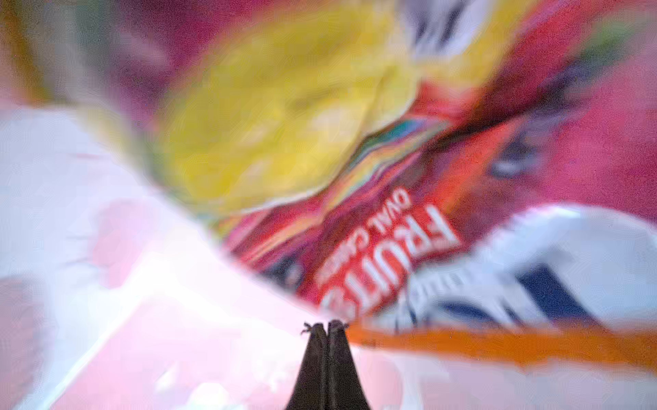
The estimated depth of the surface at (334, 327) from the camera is 8.9 centimetres.
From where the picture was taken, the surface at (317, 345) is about 7.8 centimetres away.
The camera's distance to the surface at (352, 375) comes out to 6.6 centimetres.
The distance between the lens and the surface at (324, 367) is 6.8 centimetres.
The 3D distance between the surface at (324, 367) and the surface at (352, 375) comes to 0.8 centimetres.
